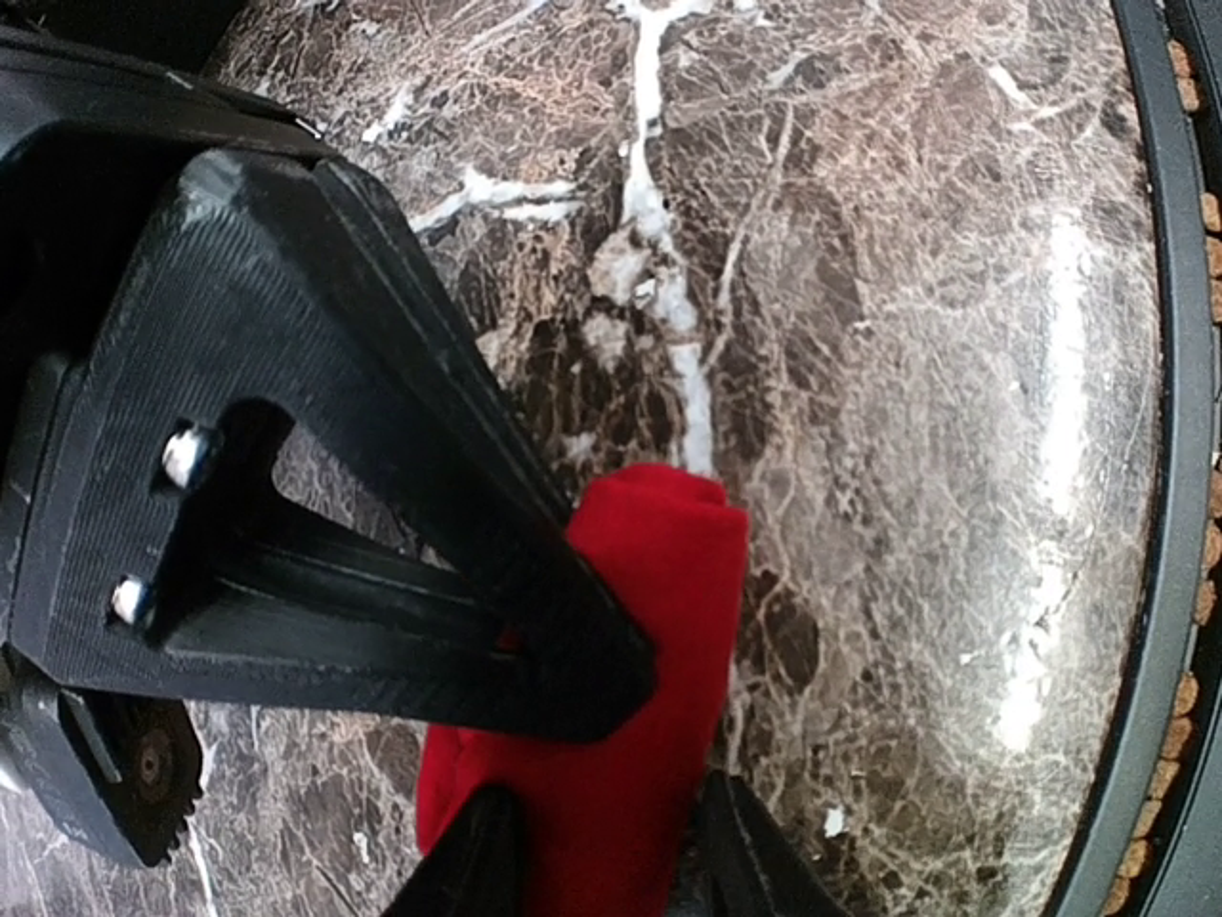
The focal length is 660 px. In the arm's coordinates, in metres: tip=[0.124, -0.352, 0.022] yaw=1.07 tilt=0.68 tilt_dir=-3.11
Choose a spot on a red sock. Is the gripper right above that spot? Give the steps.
Red sock: at (608, 803)
Spot straight below the gripper: (609, 802)
Gap right in the picture ≈ 0.001 m
Gap up in the picture ≈ 0.002 m
Picture right, in the arm's axes = (cos(yaw), sin(yaw)) = (cos(1.07), sin(1.07)) = (0.480, 0.877)
Picture up, in the arm's axes = (-sin(yaw), cos(yaw)) = (-0.877, 0.480)
Move = gap right × picture right + gap up × picture up = 0.001 × (0.480, 0.877) + 0.002 × (-0.877, 0.480) = (-0.001, 0.002) m
Goal = tip + move = (0.124, -0.352) + (-0.001, 0.002) = (0.123, -0.350) m
Length of the move = √((-0.001)² + 0.002²) = 0.002 m
Lined up (within 0.02 m)? 0.002 < 0.02, so yes
